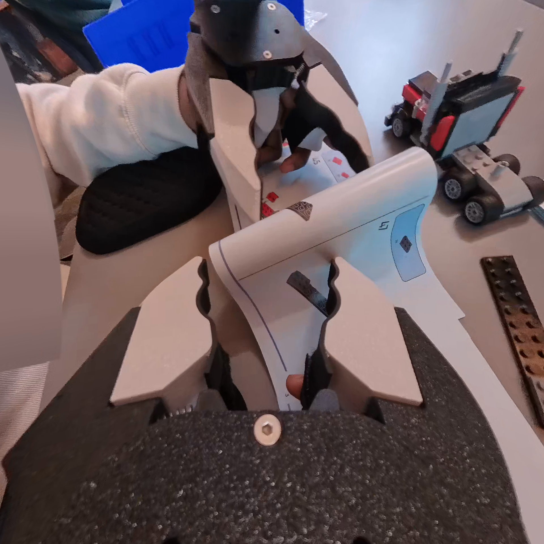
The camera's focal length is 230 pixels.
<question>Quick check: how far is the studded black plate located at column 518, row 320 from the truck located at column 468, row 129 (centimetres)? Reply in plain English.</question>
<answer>The segment joining the studded black plate located at column 518, row 320 and the truck located at column 468, row 129 has a length of 13 centimeters.</answer>
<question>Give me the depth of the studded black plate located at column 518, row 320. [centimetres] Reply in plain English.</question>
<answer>The camera is separated from the studded black plate located at column 518, row 320 by 13 centimeters.</answer>
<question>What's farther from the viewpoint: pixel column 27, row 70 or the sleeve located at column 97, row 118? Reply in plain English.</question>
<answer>Of the pair pixel column 27, row 70 and the sleeve located at column 97, row 118, the one farther out is pixel column 27, row 70.</answer>
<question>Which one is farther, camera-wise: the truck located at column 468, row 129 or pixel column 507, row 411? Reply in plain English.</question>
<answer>Comparing how far the truck located at column 468, row 129 and pixel column 507, row 411 are from the camera, the farther is the truck located at column 468, row 129.</answer>
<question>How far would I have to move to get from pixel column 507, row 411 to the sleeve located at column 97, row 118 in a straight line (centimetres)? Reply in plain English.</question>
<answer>A string stretched from pixel column 507, row 411 to the sleeve located at column 97, row 118 would measure 41 centimeters.</answer>
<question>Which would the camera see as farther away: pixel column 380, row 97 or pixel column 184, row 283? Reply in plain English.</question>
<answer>Of pixel column 380, row 97 and pixel column 184, row 283, the one with the larger depth is pixel column 380, row 97.</answer>
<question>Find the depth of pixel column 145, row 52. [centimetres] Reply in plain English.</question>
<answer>The distance from the camera to pixel column 145, row 52 is 31 centimeters.</answer>
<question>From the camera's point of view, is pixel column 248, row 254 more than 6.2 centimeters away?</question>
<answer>yes</answer>
